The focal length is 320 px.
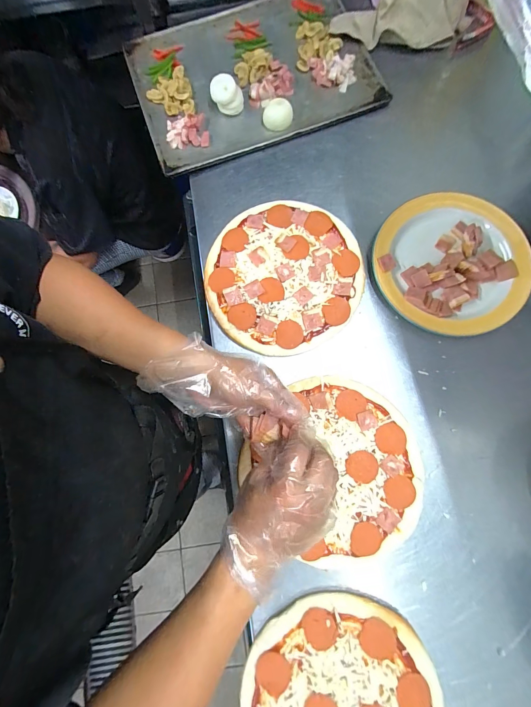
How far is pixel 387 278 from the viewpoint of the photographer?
0.53m

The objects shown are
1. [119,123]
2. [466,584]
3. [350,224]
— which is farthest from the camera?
[119,123]

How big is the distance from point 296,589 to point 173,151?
77.1 centimetres

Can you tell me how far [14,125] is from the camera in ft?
2.40

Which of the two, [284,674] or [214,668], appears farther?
[284,674]

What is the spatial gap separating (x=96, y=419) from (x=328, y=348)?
1.169ft

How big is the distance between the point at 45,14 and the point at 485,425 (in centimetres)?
140.1

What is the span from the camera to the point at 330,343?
51.7 centimetres

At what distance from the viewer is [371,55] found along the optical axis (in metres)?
0.66

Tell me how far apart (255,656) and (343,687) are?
11.6 centimetres

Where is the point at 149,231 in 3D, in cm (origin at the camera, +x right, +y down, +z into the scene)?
(-40.7, -42.9, 105.4)

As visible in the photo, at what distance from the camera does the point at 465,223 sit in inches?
21.47

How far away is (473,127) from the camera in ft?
2.27

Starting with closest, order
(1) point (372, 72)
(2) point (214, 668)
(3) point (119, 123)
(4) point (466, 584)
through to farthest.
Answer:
(2) point (214, 668) → (4) point (466, 584) → (1) point (372, 72) → (3) point (119, 123)

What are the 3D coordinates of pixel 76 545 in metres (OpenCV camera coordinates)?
(-0.144, 0.145, 0.237)

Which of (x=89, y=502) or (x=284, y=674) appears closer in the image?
(x=89, y=502)

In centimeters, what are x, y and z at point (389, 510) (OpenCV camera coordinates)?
(17.4, 22.2, 47.1)

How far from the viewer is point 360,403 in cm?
48.5

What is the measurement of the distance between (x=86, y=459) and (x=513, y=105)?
97.3 cm

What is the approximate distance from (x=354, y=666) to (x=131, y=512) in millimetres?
384

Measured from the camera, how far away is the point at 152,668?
0.899ft

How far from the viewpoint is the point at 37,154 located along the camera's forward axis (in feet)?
2.58

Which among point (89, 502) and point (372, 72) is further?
point (372, 72)
